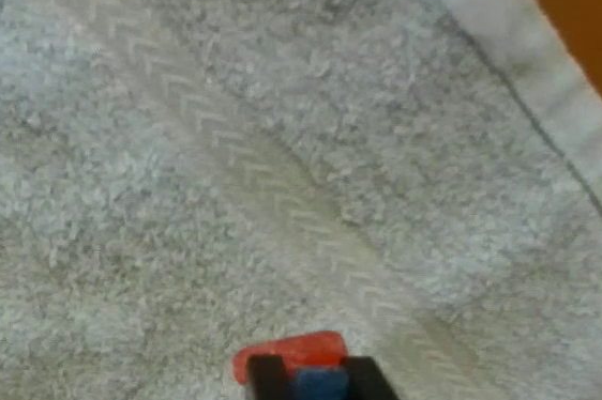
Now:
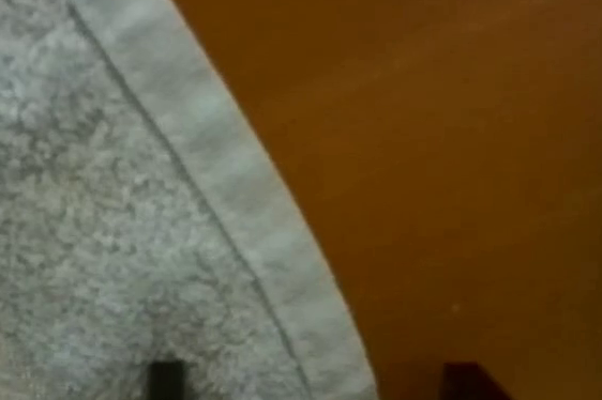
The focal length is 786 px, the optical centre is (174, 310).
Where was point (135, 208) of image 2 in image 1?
[599, 285]
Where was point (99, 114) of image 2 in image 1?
[580, 228]
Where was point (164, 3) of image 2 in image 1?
out of view
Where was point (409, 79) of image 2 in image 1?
out of view
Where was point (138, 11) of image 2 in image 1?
out of view
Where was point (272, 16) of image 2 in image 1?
out of view
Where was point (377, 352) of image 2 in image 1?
out of view
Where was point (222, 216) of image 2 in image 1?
out of view
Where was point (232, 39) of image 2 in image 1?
out of view
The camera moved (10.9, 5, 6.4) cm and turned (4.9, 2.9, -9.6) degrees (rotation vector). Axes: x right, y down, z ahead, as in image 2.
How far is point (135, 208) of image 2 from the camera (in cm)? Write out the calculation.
Match in image 1: (599, 285)
Lens distortion: small
Corrected for the turn = (599, 285) rotated by (-4.9, -2.9, 9.6) degrees = (544, 418)
Parallax in x = 544 - 135 = 409 px
Pixels from centre = 544 - 174 = 370 px
Depth = (focal length * move right - pixels from centre * move ahead) / parallax = (786 * 10.9 - 370 * 6.4) / 409 = (8567.4 - 2368) / 409 = 6199.4 / 409 = 15.2 cm
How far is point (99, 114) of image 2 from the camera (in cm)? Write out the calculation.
Match in image 1: (580, 228)
Lens distortion: small
Corrected for the turn = (580, 228) rotated by (-4.9, -2.9, 9.6) degrees = (533, 360)
Parallax in x = 533 - 99 = 434 px
Pixels from centre = 533 - 174 = 359 px
Depth = (focal length * move right - pixels from centre * move ahead) / parallax = (786 * 10.9 - 359 * 6.4) / 434 = (8567.4 - 2297.6) / 434 = 6269.8 / 434 = 14.4 cm
